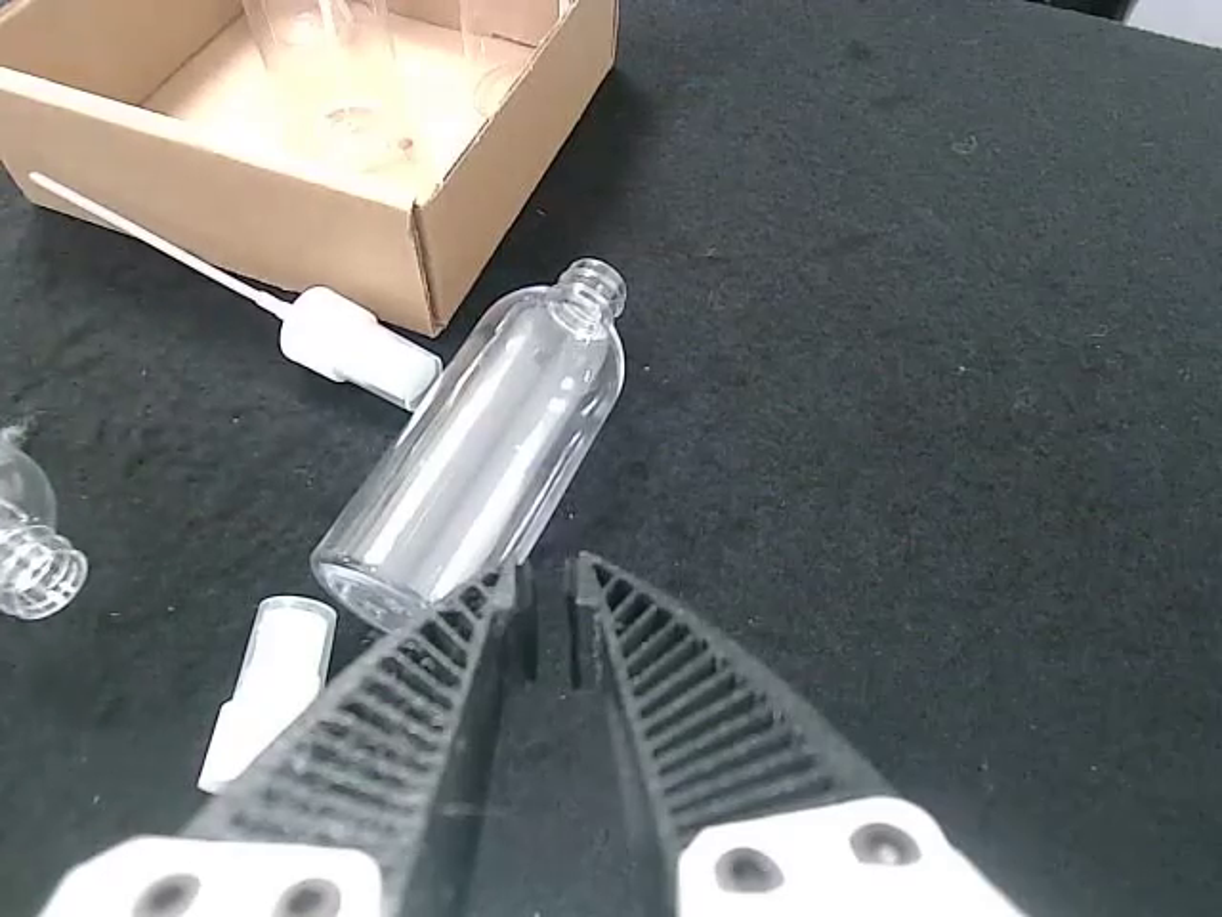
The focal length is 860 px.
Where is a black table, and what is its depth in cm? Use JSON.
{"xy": [919, 381], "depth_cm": 24.8}
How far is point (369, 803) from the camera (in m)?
0.084
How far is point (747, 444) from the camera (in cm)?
23.6
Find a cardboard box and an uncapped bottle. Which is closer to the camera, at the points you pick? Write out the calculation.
Cardboard box: pixel (287, 222), depth ≈ 23.6 cm
Uncapped bottle: pixel (478, 459), depth ≈ 19.4 cm
Comparison: 19.4 < 23.6
Closer: uncapped bottle
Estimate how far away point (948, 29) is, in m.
0.329
